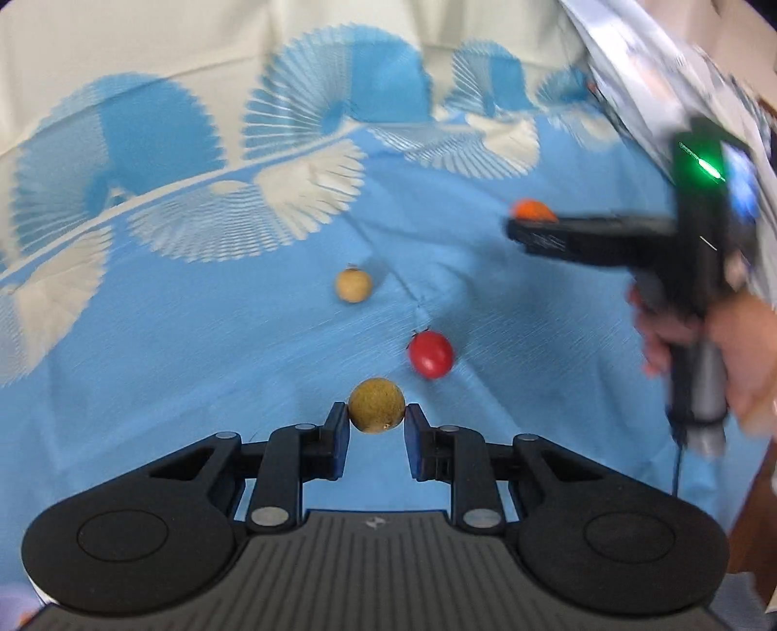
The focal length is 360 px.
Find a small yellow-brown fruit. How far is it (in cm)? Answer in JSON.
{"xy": [376, 404], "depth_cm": 13.2}
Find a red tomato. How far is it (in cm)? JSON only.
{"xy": [430, 351], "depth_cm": 23.1}
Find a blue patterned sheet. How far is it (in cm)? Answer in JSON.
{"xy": [171, 307], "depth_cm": 25.5}
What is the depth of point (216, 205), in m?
0.323
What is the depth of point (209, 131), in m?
0.321
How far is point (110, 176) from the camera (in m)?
0.280
